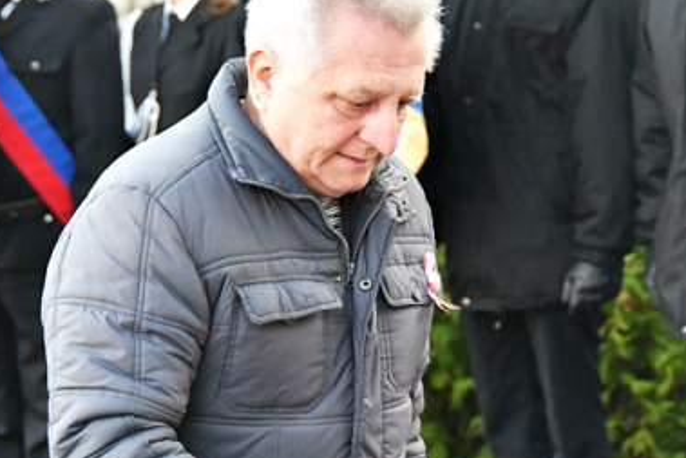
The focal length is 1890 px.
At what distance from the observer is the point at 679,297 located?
5.60 meters

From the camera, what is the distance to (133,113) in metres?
6.70

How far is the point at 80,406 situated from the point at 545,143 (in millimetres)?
3388

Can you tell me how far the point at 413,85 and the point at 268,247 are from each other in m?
0.31

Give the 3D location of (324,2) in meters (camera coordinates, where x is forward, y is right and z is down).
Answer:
(2.64, -0.03, -0.32)

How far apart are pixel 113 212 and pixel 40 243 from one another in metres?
3.80

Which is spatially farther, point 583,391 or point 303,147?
point 583,391

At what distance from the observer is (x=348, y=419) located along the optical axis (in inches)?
108

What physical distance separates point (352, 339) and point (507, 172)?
3118 millimetres

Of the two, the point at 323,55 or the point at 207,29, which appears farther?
the point at 207,29

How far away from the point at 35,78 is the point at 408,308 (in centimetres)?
385

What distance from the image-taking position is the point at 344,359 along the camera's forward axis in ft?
9.06

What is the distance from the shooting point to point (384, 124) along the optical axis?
271cm

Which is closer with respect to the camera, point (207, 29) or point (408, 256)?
point (408, 256)

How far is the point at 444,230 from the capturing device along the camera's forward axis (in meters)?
6.02

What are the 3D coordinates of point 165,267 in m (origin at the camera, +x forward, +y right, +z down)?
(2.63, -0.25, 0.05)

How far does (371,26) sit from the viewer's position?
265 cm

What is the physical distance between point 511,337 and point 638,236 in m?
0.52

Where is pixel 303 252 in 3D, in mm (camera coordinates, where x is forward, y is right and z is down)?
(2747, -58, 34)

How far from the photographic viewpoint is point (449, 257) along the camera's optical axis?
5.94m

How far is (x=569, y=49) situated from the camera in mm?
5790
